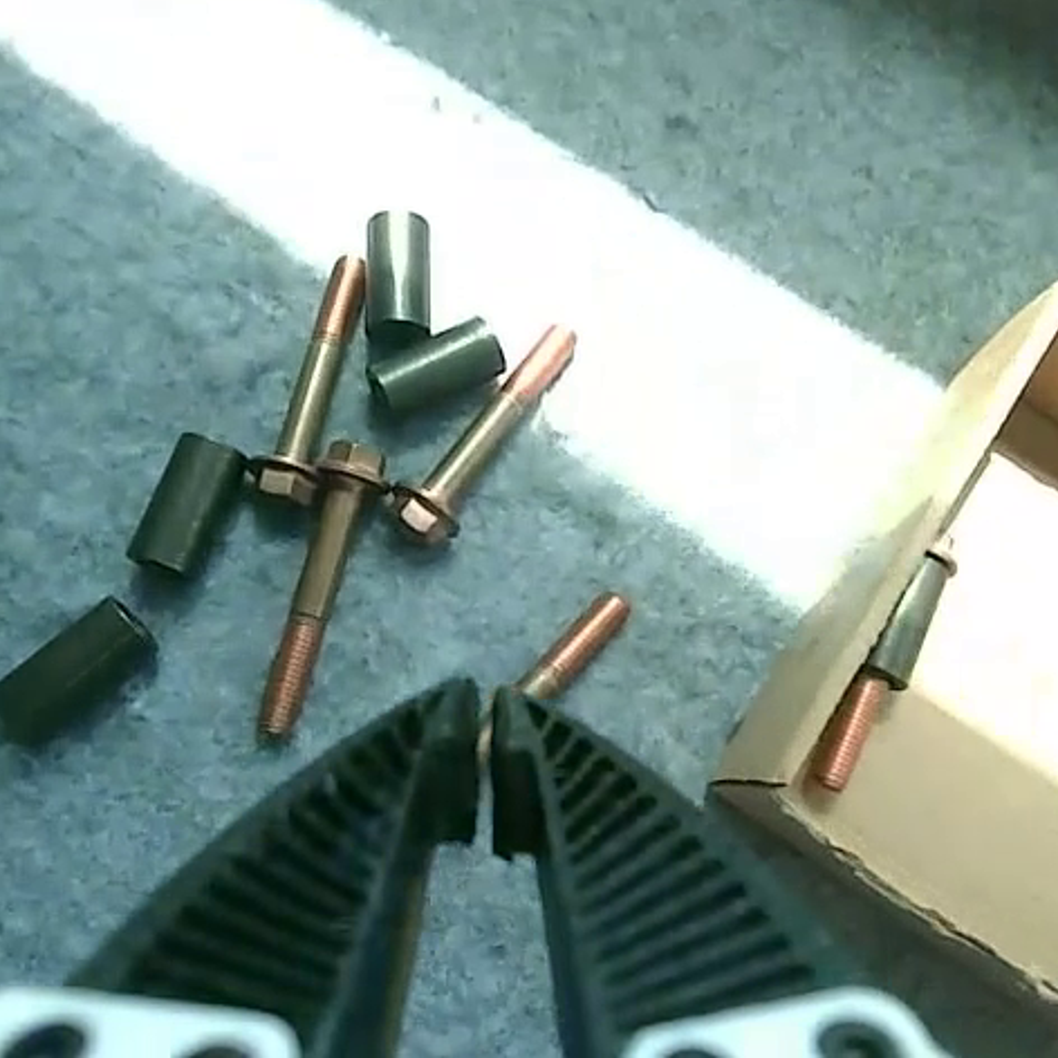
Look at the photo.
Would the box at <1045, 799> get closer to the centre if the camera's view shifted right?
A. no
B. yes
B.

To centre the long copper bolt at <288, 476> in view, should the wrist camera pan right or left?
A. right
B. left
B.

